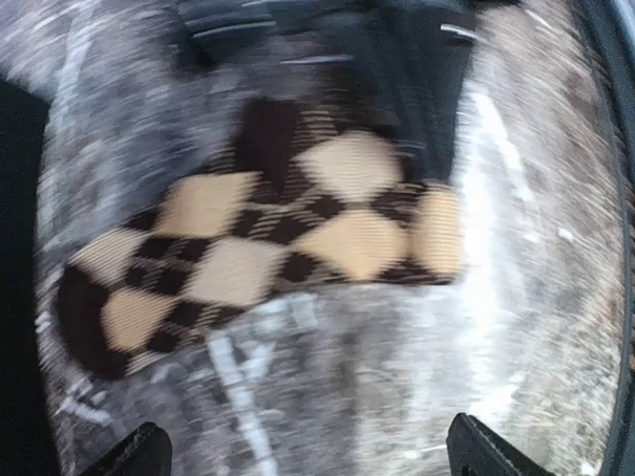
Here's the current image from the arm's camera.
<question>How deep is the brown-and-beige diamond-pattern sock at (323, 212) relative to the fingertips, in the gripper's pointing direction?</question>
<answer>Roughly 95 millimetres</answer>
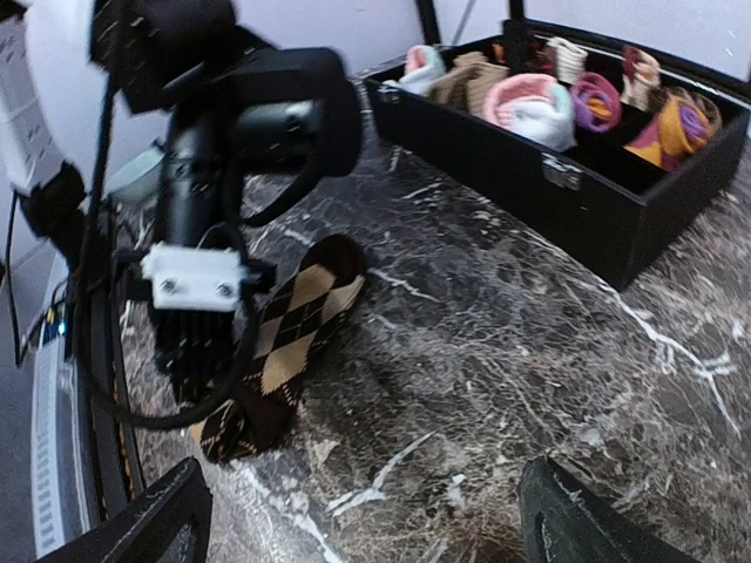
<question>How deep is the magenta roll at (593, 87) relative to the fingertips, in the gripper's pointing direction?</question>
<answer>Roughly 263 millimetres</answer>
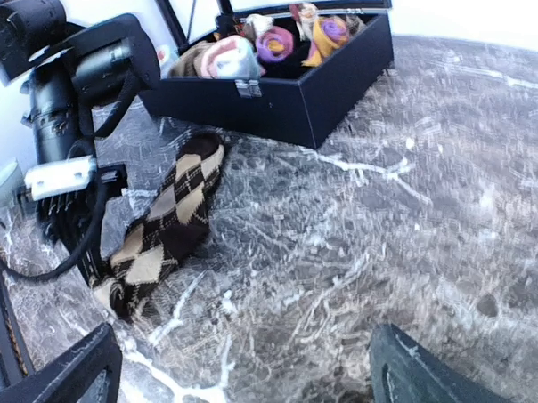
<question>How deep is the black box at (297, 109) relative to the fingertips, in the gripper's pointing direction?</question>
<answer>Roughly 216 millimetres</answer>
